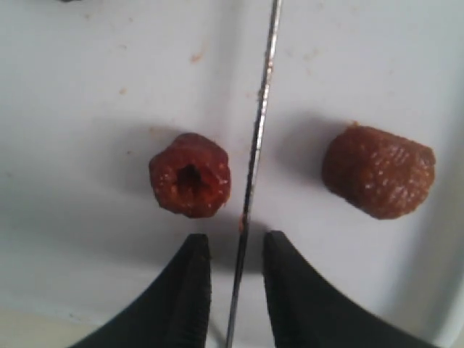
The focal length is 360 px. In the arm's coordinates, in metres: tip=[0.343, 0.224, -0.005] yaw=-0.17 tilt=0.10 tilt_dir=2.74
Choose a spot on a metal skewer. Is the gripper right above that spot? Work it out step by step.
Metal skewer: pixel (258, 130)
Going straight down, the gripper lands at: (236, 247)
Gap right in the picture: about 0.006 m
Gap up in the picture: about 0.043 m
Picture right, in the arm's axes = (cos(yaw), sin(yaw)) = (cos(-0.17), sin(-0.17)) = (0.986, -0.169)
Picture up, in the arm's axes = (-sin(yaw), cos(yaw)) = (0.169, 0.986)
Move = gap right * picture right + gap up * picture up = 0.006 * (0.986, -0.169) + 0.043 * (0.169, 0.986) = (0.013, 0.041) m
New position = tip + move = (0.343, 0.224) + (0.013, 0.041) = (0.356, 0.265) m
Distance to move = sqrt(0.013^2 + 0.041^2) = 0.043 m
Lined up (within 0.02 m)? 0.043 >= 0.02, so no
